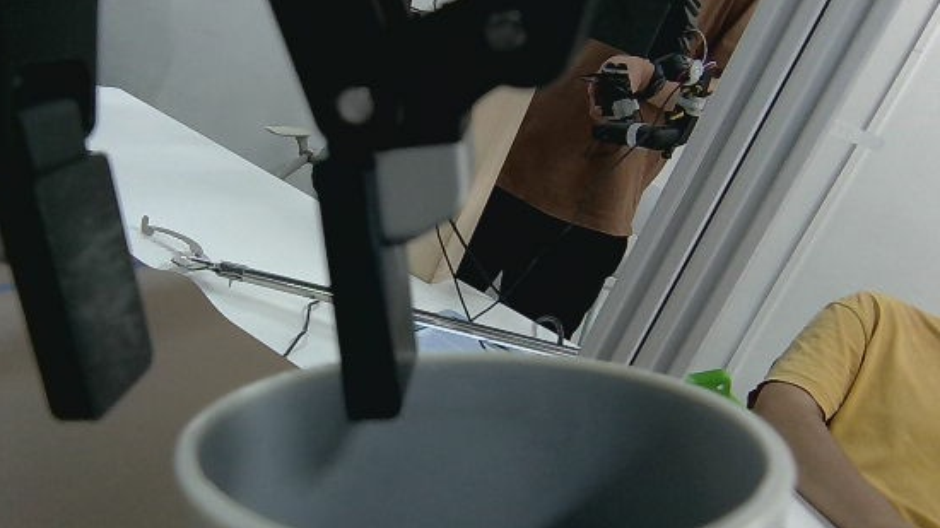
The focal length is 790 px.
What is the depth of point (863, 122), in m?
2.063
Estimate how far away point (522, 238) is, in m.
1.574
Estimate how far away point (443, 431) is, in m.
0.153
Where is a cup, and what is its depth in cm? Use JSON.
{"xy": [551, 511], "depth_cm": 15.0}
